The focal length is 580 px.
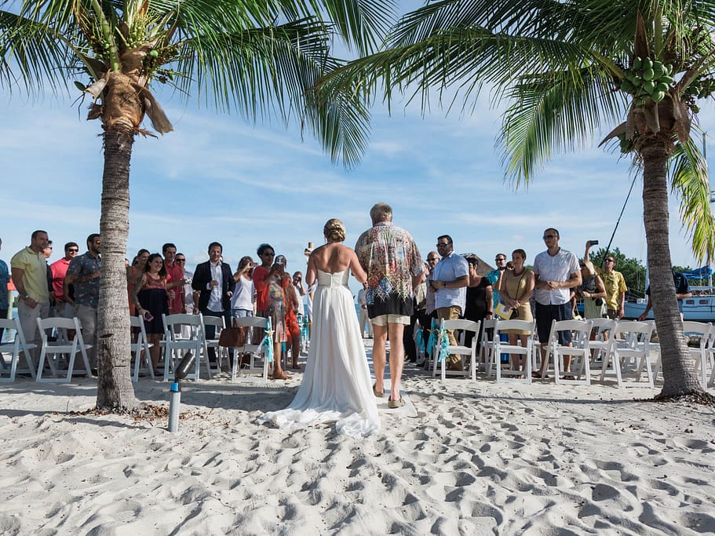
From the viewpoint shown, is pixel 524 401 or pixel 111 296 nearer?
pixel 111 296

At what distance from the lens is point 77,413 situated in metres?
5.60

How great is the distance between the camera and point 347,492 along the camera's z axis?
11.8ft

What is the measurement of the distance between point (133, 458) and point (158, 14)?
4394mm

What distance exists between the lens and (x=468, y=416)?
5761 mm

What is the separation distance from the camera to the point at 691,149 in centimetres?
804

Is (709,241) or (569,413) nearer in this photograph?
(569,413)

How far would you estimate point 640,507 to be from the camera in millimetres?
3280

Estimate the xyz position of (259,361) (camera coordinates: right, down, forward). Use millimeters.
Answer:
(-1880, 1790, 11036)

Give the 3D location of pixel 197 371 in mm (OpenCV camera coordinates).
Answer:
(-2246, 1454, 8071)

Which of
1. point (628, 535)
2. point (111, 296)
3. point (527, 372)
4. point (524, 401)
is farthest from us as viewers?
point (527, 372)

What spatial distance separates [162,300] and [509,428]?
584 cm

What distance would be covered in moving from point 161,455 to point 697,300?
39.7m

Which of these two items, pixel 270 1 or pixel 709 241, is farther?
pixel 709 241

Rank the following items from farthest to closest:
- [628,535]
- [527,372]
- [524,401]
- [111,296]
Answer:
[527,372] > [524,401] > [111,296] > [628,535]

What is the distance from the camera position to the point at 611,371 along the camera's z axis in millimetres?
9465

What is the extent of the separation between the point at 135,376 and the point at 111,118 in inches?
153

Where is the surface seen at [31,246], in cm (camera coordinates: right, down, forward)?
(-486, -33, 857)

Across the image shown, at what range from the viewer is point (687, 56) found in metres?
6.51

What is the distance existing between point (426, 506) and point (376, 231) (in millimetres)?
3533

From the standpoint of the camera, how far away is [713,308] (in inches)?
1299

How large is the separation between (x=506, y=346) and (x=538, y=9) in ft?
14.6

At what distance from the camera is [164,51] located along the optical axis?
5.93 metres
